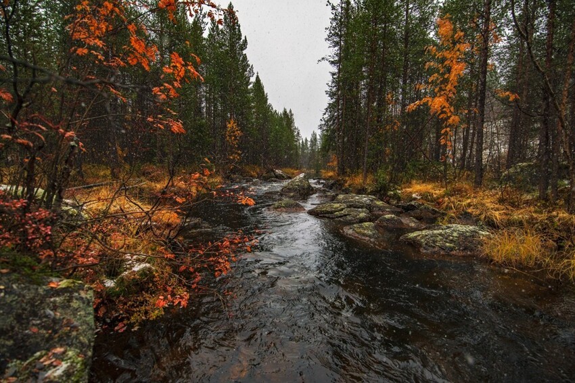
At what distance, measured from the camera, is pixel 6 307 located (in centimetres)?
198

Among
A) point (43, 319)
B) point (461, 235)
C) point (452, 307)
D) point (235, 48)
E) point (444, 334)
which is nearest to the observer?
point (43, 319)

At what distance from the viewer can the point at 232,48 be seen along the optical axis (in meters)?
27.0

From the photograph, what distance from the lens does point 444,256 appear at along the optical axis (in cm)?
647

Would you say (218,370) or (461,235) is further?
(461,235)

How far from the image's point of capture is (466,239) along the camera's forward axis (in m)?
6.80

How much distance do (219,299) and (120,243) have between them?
87.7 inches

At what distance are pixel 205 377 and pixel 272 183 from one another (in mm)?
23496

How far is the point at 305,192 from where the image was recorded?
16.9 meters

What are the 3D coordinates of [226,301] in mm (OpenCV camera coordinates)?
(-1103, 2003, 4340)

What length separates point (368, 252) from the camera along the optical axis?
6.88 metres

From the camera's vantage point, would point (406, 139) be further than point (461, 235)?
Yes

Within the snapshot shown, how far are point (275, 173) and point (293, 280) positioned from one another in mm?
28049

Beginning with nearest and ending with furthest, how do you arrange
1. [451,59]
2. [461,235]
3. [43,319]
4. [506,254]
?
[43,319], [506,254], [461,235], [451,59]

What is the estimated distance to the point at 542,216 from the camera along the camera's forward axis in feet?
21.5

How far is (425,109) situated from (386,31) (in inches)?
389

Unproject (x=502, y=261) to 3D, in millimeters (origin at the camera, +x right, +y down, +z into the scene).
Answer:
(5319, 1728, 5879)

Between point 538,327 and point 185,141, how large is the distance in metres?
25.7

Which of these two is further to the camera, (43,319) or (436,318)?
(436,318)

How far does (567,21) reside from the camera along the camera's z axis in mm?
8992

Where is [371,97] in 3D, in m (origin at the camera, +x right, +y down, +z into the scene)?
(5.81, -6.51, 16.42)

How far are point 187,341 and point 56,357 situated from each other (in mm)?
1628

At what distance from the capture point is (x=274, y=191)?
61.3 feet
